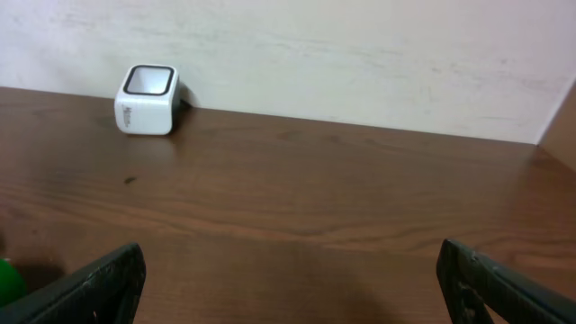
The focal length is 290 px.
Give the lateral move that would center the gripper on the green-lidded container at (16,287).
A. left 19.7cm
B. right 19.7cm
A
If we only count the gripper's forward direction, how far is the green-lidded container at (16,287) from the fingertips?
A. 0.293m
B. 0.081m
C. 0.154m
B
